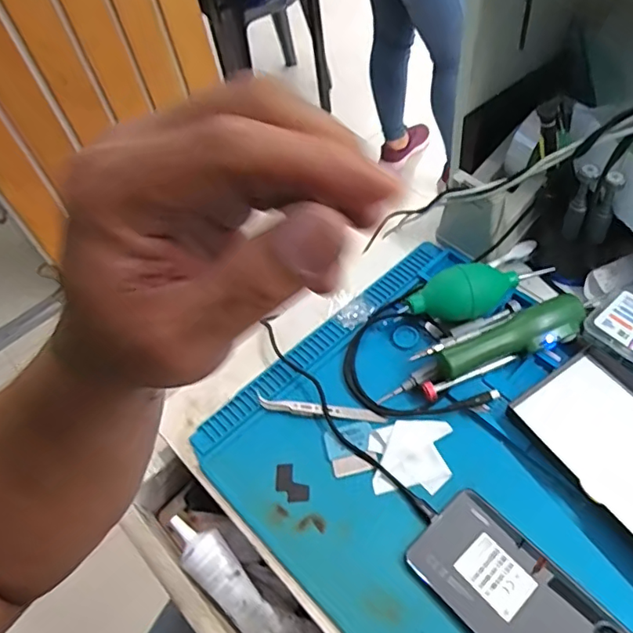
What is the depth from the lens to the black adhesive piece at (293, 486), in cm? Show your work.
Edges: (277, 465), (305, 501)
Real span across the view ≈ 3.7 cm
Span in pixels = √((305 - 277)² + (501 - 465)²) = 46 px
Focal length ≈ 530 px
Depth = focal length × real span / span in pixels = 530 × 3.7 / 46 = 42.6 cm
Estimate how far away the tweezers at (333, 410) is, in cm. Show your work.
Edges: (259, 403), (385, 419)
Real span across the view ≈ 10.7 cm
Span in pixels = √((385 - 259)² + (419 - 403)²) = 127 px
Depth = focal length × real span / span in pixels = 530 × 10.7 / 127 = 44.7 cm
